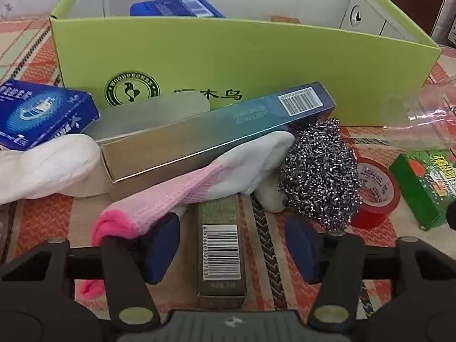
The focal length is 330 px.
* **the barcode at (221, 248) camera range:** 0.15 metres
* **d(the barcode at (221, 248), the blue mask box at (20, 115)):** 0.14 metres
